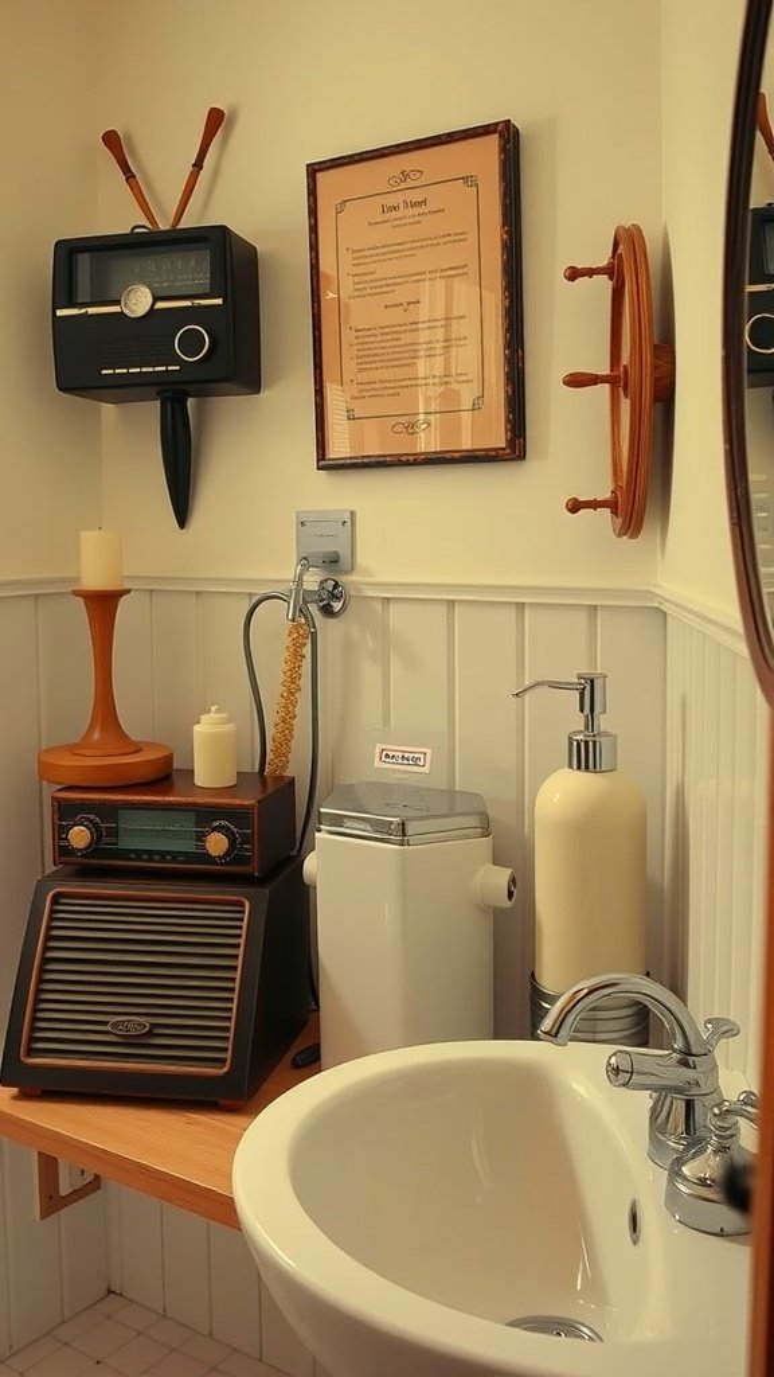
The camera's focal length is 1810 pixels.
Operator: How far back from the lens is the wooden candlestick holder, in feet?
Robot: About 5 ft
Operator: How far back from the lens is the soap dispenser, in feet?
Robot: About 4 ft
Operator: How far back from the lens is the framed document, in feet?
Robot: About 5 ft
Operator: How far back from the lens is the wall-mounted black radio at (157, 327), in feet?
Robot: About 5 ft
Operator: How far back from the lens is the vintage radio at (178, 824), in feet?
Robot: About 5 ft
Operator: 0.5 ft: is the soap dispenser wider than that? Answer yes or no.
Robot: No
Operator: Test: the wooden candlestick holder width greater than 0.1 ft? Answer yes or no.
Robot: Yes
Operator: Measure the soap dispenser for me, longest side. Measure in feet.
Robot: About 1 ft
